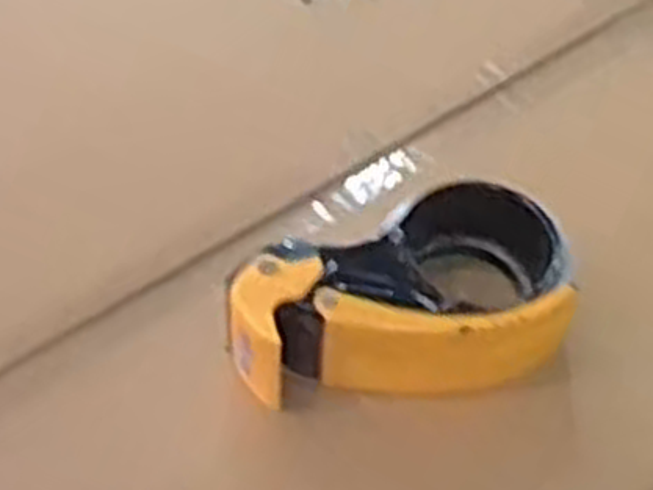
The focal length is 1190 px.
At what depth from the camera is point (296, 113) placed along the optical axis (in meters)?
0.714

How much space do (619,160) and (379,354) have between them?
0.212m

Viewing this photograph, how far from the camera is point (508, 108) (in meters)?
0.709

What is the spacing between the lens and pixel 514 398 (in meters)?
0.579

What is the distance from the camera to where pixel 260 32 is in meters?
0.755

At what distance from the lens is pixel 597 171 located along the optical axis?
672 millimetres

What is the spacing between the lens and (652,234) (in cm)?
64.6

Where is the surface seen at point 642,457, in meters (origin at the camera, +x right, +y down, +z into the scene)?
(0.150, 0.102, 0.558)

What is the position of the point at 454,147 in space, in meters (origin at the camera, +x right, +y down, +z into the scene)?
(0.074, -0.054, 0.693)

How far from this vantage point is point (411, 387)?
57.0cm

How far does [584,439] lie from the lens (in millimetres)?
565

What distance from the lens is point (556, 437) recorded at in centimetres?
56.6

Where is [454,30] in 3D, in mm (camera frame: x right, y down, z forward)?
(78, -129, 744)
